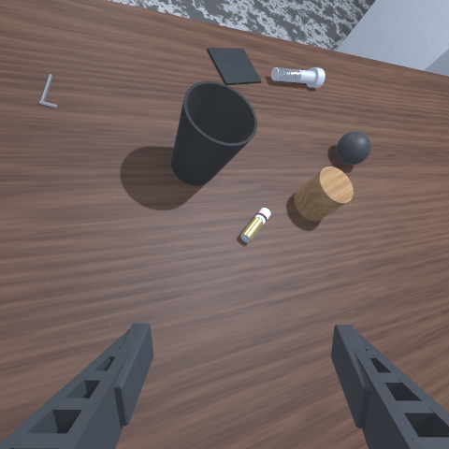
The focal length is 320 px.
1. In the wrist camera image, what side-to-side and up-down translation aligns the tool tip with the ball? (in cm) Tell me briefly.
Move 16.5cm to the right and 2.8cm up.
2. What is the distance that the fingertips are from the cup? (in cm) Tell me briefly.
My estimate: 29.2cm.
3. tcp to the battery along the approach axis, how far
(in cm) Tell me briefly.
26.3cm or so.
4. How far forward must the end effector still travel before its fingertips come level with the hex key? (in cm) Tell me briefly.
About 27.4cm along the axis.
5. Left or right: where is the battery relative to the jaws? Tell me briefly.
Right for the battery.
